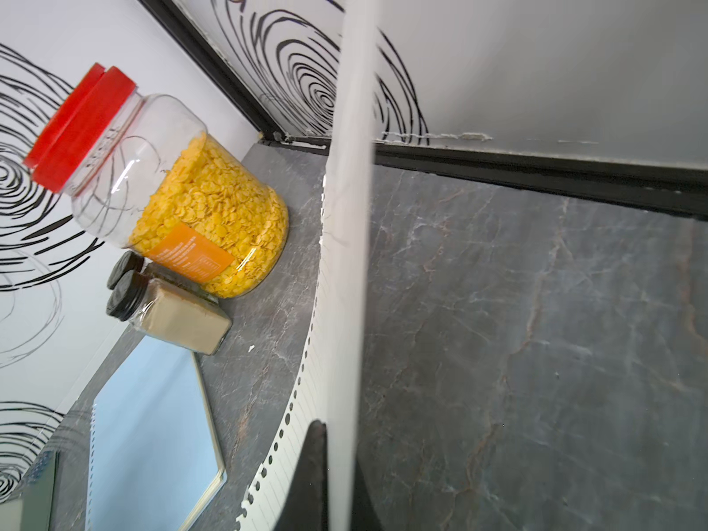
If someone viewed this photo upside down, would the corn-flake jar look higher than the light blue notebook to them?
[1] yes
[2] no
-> [2]
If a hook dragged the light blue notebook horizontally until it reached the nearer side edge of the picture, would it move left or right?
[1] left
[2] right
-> [1]
